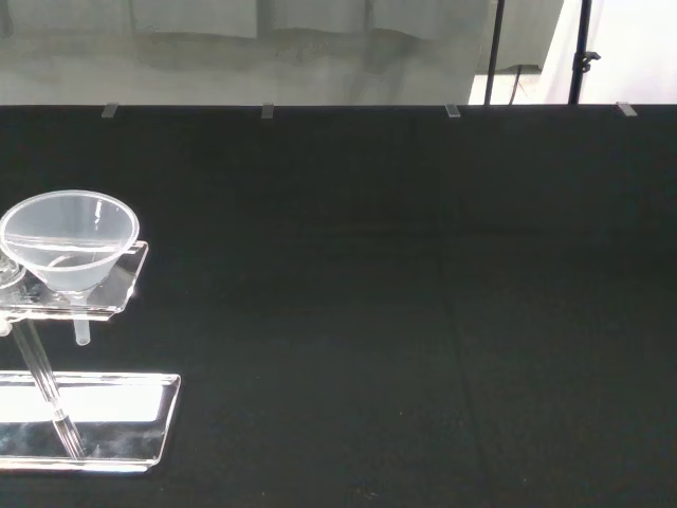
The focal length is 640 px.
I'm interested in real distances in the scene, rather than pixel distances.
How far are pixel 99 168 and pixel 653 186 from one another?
30.04 inches

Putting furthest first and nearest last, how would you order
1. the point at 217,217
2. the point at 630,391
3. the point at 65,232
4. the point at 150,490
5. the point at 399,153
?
the point at 399,153 → the point at 217,217 → the point at 630,391 → the point at 150,490 → the point at 65,232

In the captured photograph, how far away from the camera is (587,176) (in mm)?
914

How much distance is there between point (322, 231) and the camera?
0.804m

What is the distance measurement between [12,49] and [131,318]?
2.269 feet

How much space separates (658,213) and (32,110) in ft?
3.056

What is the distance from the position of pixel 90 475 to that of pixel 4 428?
0.099 m

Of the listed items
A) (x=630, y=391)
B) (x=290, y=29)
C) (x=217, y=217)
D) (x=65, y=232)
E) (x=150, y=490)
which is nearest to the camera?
(x=65, y=232)

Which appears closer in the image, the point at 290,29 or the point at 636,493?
the point at 636,493

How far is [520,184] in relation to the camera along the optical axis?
2.932 feet

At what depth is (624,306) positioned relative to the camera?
714 mm

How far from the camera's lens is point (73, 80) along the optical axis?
1.156m

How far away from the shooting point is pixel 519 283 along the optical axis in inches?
29.09

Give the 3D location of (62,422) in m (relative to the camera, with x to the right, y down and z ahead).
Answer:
(-0.247, 0.149, 0.579)

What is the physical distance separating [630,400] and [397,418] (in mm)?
224

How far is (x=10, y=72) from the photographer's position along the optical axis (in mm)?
1141

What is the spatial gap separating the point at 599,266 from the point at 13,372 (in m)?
0.640

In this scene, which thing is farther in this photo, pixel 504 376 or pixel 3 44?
pixel 3 44

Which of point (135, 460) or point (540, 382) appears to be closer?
point (135, 460)

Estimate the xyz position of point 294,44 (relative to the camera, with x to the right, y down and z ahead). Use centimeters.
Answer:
(-8.1, -36.5, 112.5)

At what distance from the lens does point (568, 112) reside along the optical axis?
3.468 ft

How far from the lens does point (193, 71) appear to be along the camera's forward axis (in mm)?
1151

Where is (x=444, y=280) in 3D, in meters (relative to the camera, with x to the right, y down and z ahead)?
(0.118, 0.030, 0.739)
